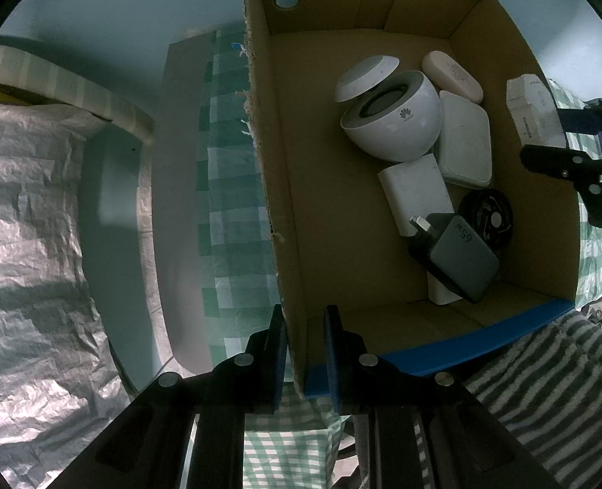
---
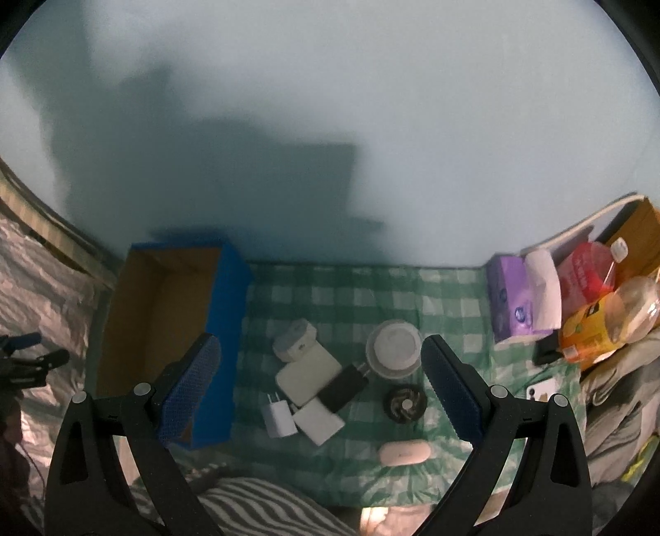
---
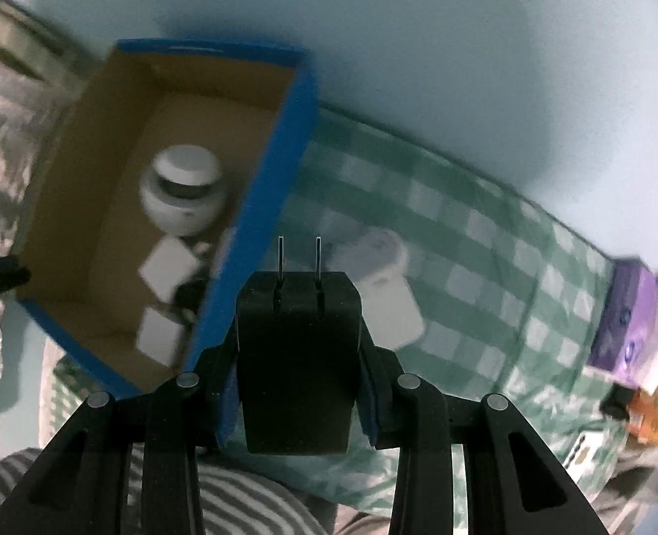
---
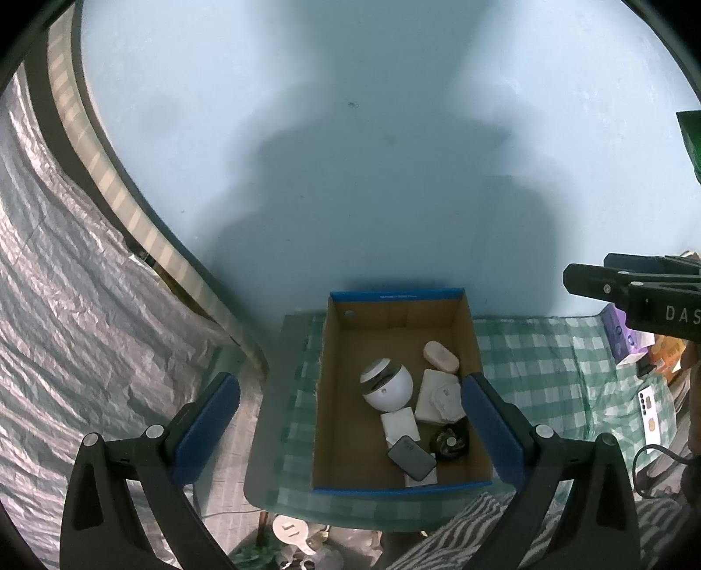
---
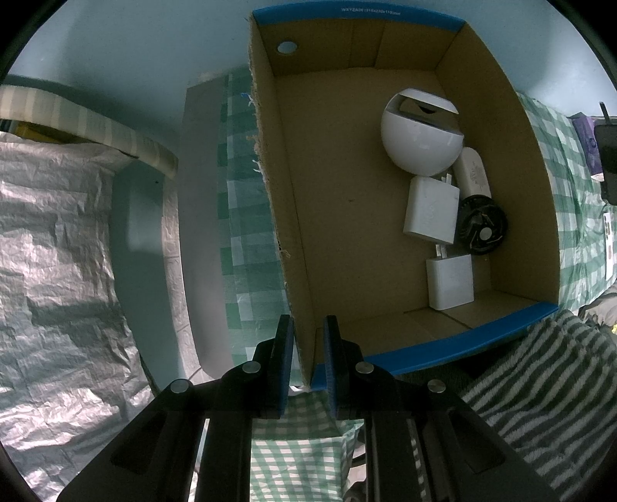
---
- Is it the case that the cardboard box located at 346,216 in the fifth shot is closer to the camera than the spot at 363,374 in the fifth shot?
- No
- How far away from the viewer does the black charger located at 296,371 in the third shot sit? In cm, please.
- 9.3 cm
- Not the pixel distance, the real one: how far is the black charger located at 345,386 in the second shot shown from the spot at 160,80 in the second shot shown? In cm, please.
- 42.3 cm
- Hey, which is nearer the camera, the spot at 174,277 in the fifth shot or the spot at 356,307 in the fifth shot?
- The spot at 356,307 in the fifth shot
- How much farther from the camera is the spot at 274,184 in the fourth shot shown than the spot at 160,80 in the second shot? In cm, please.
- 18.0 cm
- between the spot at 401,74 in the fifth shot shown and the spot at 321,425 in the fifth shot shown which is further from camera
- The spot at 321,425 in the fifth shot shown
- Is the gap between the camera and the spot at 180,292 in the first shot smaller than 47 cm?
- Yes
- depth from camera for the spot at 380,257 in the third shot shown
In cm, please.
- 25.4 cm
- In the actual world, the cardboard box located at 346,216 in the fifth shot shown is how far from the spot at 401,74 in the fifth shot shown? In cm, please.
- 20.5 cm
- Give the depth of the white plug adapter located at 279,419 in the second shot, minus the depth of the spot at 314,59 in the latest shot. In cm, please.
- 10.0 cm
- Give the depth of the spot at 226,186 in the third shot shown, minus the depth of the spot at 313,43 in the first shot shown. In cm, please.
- 9.7 cm
